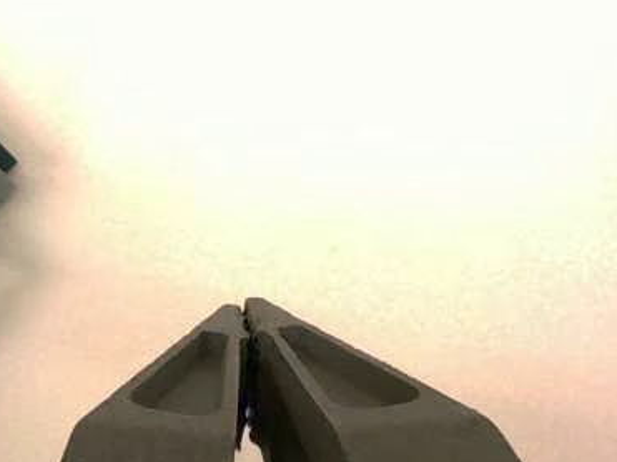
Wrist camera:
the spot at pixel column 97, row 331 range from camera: 40 centimeters
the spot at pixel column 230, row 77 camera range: 44 centimeters
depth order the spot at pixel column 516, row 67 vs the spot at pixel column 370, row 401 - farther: The spot at pixel column 516, row 67
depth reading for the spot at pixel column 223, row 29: 45 centimeters
